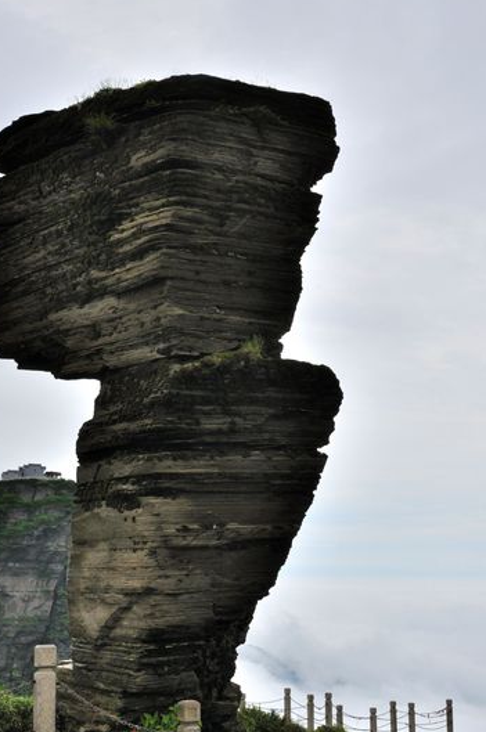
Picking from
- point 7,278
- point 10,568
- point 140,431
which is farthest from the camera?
point 10,568

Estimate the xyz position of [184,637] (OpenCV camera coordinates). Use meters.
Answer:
(-0.83, 3.89, 13.72)

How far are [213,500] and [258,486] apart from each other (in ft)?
2.57

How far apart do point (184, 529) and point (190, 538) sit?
178 millimetres

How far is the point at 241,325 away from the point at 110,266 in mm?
2200

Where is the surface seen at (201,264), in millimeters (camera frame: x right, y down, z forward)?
(-612, -1489, 14066)

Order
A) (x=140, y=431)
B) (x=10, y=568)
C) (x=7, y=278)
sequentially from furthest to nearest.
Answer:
1. (x=10, y=568)
2. (x=7, y=278)
3. (x=140, y=431)

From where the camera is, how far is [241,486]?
1400 centimetres

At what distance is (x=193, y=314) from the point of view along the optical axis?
13.9 meters

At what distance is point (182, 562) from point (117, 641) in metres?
1.51

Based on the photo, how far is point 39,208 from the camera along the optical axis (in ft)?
52.3

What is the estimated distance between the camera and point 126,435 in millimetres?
13931

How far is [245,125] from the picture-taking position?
48.6ft

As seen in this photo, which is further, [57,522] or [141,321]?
[57,522]

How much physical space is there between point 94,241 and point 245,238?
235 centimetres

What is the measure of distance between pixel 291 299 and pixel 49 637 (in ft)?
150

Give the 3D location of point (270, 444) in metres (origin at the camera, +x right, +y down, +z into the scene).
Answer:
(0.41, 1.17, 14.25)

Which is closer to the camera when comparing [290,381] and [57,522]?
[290,381]

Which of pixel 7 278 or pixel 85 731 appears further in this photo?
pixel 7 278

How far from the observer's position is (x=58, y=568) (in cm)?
5606

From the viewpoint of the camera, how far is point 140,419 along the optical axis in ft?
45.1

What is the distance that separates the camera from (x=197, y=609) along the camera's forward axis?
1373 centimetres

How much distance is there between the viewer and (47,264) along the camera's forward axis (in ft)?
51.3
